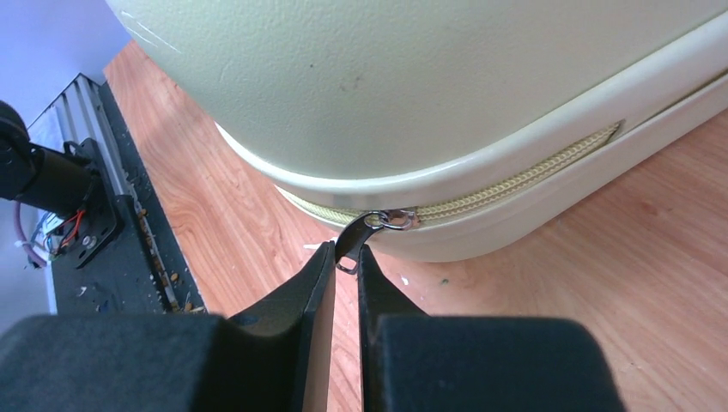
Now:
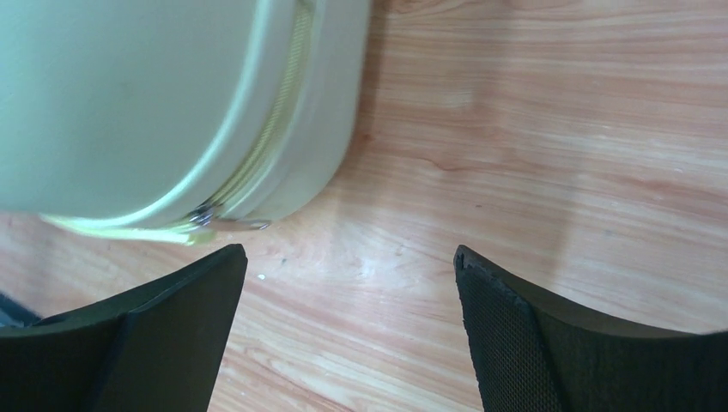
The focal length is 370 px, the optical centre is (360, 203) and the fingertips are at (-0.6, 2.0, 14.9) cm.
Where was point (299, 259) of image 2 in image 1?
[465, 290]
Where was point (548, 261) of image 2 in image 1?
out of view
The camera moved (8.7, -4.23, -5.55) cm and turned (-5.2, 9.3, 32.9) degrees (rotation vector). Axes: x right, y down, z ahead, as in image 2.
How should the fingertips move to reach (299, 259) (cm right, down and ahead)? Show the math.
In image 1: (465, 290)
Lens distortion: small
Corrected for the turn = (465, 290) rotated by (5.2, -9.3, -32.9) degrees = (424, 203)
Disparity in x = 424 - 299 = 125 px
Pixels from centre = 424 - 360 = 64 px
Depth = (focal length * move right - pixels from centre * move ahead) / disparity = (370 * 8.7 - 64 * (-5.55)) / 125 = (3219 - (-355.2)) / 125 = 3574.2 / 125 = 28.6 cm
Right of the camera = (x - centre x) * depth / focal length = (299 - 360) * 28.6 / 370 = -4.7 cm
Down from the camera = (y - centre y) * depth / focal length = (259 - 203) * 28.6 / 370 = 4.3 cm
Offset = (right, down, depth) - fingertips = (-4.7, 4.3, 28.6) - (-0.6, 2.0, 14.9) = (-4.1, 2.3, 13.7) cm
Would closing now pinch that exact spot? no
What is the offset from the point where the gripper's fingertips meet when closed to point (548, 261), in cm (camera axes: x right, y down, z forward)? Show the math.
In image 1: out of view, so can't triangulate
Depth by eye: about 21.4 cm
Right of the camera = (x - centre x) * depth / focal length = (548 - 360) * 21.4 / 370 = 10.9 cm
Down from the camera = (y - centre y) * depth / focal length = (261 - 203) * 21.4 / 370 = 3.4 cm
Offset = (right, down, depth) - fingertips = (10.9, 3.4, 21.4) - (-0.6, 2.0, 14.9) = (11.5, 1.4, 6.5) cm
Would closing now pinch that exact spot? no
